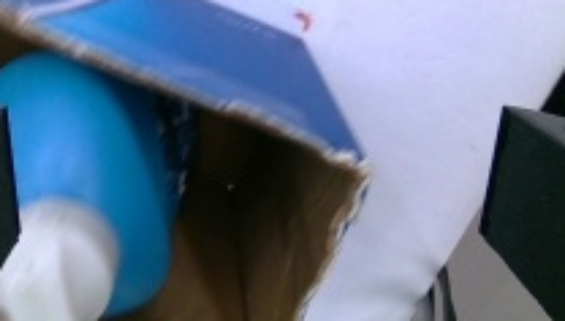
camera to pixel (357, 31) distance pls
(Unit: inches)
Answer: 12.8 in
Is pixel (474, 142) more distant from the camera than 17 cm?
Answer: yes
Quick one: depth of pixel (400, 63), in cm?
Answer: 33.5 cm
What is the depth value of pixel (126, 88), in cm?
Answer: 17.8 cm
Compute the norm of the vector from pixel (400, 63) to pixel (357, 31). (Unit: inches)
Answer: 1.2 in
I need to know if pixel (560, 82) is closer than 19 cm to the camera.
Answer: no
